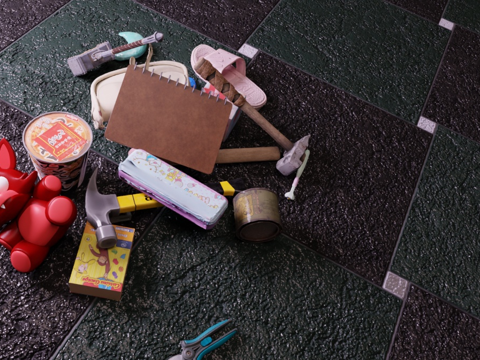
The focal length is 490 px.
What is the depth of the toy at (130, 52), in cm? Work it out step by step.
Edge pixels: (115, 54), (143, 54)
Physical span ≈ 6.9 cm
Span in the image = 143 − 115 = 28 px
Depth = focal length × physical span / span in the image = 490 × 6.9 / 28 = 120.8 cm
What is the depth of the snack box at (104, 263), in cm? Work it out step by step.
Edge pixels: (115, 225), (100, 297)
Physical span ≈ 13.2 cm
Span in the image = √((115 − 100)² + (297 − 225)²) = 74 px
Depth = focal length × physical span / span in the image = 490 × 13.2 / 74 = 87.4 cm
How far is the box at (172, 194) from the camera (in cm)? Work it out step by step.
Edge pixels: (124, 159), (220, 216)
Physical span ≈ 21.0 cm
Span in the image = √((220 − 124)² + (216 − 159)²) = 112 px
Depth = focal length × physical span / span in the image = 490 × 21.0 / 112 = 91.9 cm
